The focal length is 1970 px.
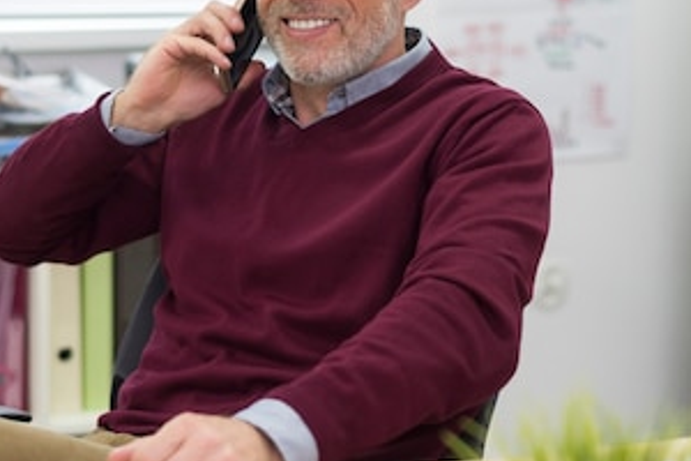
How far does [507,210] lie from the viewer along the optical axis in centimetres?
211

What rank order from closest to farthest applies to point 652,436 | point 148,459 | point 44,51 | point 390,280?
point 652,436
point 148,459
point 390,280
point 44,51

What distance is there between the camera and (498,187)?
2.13 m

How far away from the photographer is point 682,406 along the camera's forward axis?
3873mm

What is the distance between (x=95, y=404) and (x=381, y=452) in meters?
1.26

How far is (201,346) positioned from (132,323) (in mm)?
159

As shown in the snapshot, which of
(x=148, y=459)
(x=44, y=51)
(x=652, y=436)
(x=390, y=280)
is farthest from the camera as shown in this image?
(x=44, y=51)

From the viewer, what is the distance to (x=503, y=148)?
2.17 m

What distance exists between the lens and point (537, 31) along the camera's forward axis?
3719 millimetres

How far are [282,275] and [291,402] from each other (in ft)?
1.44

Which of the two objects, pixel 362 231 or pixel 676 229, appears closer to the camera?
pixel 362 231

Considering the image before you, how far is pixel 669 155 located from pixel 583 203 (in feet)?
0.68

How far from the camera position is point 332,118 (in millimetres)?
2300

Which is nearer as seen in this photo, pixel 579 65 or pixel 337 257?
pixel 337 257

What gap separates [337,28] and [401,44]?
11 cm

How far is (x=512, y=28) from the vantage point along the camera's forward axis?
3.70 m

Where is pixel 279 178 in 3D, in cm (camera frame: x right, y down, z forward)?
(-8, -6, 227)

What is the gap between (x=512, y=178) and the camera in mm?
2151

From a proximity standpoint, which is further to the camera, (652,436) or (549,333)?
(549,333)

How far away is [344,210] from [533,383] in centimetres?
172

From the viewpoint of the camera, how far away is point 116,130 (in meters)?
2.33

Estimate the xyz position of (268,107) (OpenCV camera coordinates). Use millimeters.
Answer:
(-92, -147, 2348)

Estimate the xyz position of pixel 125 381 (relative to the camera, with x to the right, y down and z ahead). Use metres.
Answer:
(-0.26, 0.18, 2.34)
